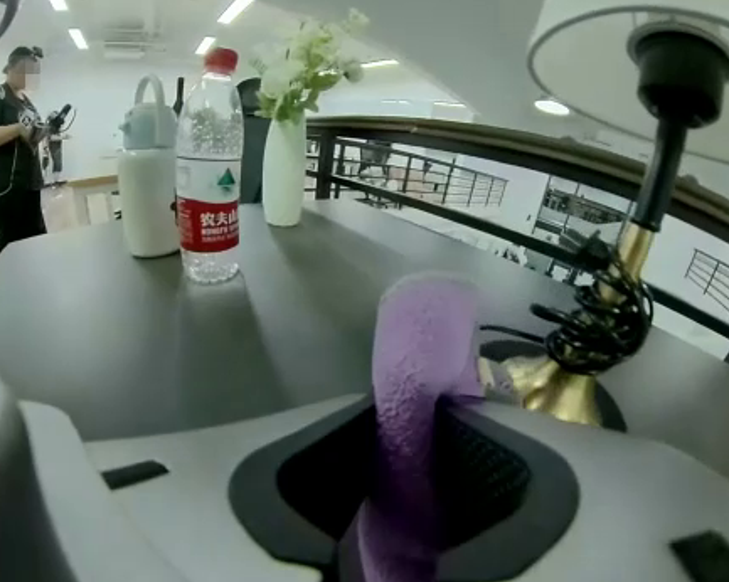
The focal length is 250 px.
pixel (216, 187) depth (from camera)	214mm
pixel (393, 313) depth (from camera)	104mm
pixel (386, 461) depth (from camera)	95mm
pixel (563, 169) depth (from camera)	379mm
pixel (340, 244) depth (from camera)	401mm
